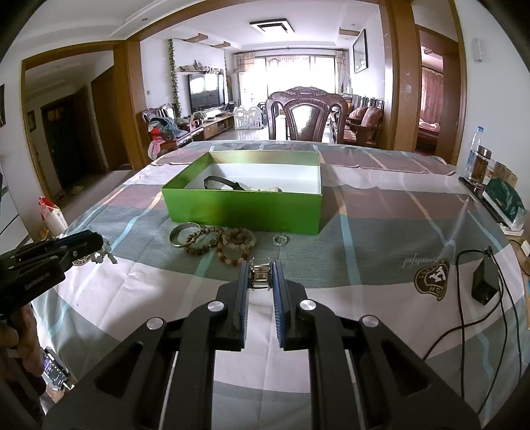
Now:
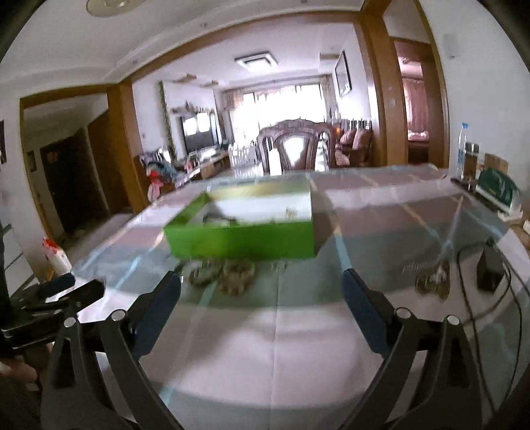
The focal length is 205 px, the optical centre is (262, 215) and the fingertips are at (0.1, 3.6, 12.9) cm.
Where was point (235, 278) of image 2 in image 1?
[234, 248]
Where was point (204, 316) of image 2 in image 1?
[200, 287]
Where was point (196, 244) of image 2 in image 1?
[195, 207]
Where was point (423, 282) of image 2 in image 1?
[422, 279]
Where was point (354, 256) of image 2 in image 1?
[357, 240]
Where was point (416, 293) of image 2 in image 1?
[414, 289]
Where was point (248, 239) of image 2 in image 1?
[251, 207]
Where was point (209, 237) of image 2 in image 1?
[209, 201]
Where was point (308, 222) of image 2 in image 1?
[315, 196]
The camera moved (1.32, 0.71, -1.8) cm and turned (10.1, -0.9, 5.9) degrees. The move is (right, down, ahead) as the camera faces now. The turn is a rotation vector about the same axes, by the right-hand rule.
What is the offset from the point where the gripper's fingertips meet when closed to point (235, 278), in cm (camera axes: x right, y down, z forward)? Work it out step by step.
In image 1: (234, 248)
Lens distortion: too large to triangulate
Depth ≈ 31.0 cm
Right of the camera ≈ -4.3 cm
Down from the camera ≈ 10.0 cm
From the fingertips = (right, down, depth) - fingertips = (-4.3, 10.0, 31.0) - (0.1, 3.6, 12.9) = (-4.4, 6.4, 18.1) cm
If I closed now, would that point be between the fingertips? no
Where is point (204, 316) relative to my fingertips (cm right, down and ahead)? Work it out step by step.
In image 1: (200, 287)
Lens distortion: too large to triangulate
Depth ≈ 24.7 cm
Right of the camera ≈ -7.9 cm
Down from the camera ≈ 13.8 cm
From the fingertips = (right, down, depth) - fingertips = (-7.9, 13.8, 24.7) - (0.1, 3.6, 12.9) = (-8.0, 10.2, 11.8) cm
If I closed now, would that point be between the fingertips? no
